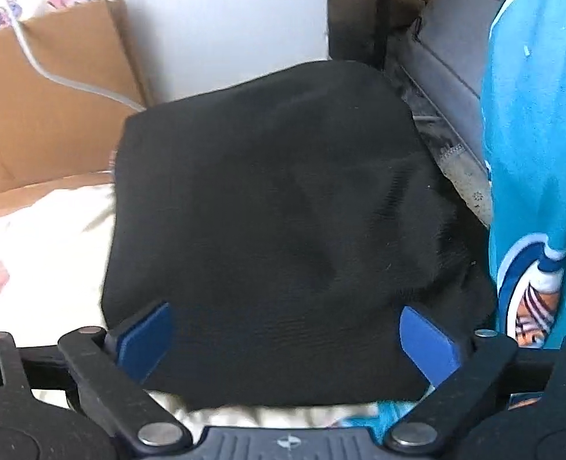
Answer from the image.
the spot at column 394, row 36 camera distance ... 62 cm.
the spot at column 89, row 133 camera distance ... 46 cm.
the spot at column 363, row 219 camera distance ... 32 cm.
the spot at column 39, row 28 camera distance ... 34 cm.
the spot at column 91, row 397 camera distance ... 7 cm.
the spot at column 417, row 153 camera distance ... 36 cm.
